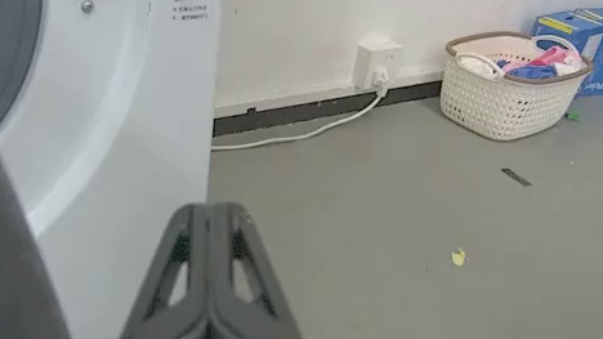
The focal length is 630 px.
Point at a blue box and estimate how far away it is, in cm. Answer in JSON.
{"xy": [601, 29], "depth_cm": 141.4}
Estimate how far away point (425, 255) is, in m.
0.98
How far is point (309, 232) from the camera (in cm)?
101.0
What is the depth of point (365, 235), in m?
1.02
